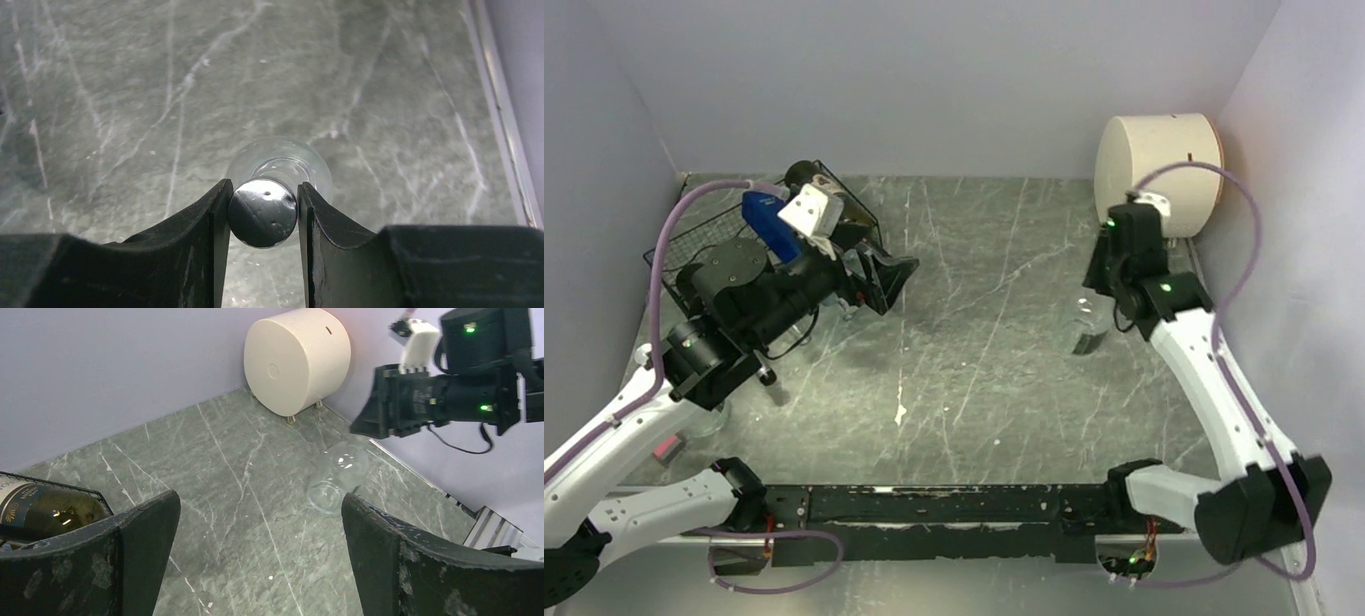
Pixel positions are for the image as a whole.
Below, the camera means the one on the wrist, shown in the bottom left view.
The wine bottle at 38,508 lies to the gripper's left.
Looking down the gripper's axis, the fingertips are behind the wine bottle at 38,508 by 3.2 inches.
